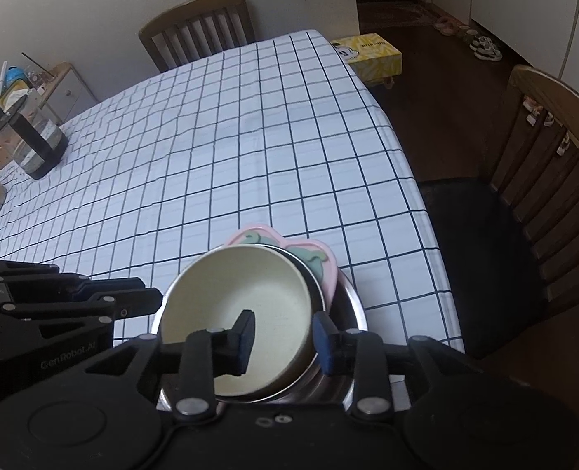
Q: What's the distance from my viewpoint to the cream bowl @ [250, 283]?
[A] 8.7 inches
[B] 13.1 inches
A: A
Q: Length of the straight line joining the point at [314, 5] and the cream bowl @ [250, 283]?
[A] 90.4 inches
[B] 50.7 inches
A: B
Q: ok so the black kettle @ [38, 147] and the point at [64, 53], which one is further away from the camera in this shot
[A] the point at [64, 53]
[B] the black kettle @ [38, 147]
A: A
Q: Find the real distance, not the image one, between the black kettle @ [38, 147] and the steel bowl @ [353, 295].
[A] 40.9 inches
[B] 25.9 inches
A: B
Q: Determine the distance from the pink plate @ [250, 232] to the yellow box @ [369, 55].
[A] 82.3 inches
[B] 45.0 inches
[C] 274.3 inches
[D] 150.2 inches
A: B
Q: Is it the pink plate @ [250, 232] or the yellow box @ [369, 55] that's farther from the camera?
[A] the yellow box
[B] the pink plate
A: A
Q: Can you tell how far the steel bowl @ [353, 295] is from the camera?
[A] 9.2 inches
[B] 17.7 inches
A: A
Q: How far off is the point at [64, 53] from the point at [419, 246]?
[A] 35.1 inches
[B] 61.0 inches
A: B
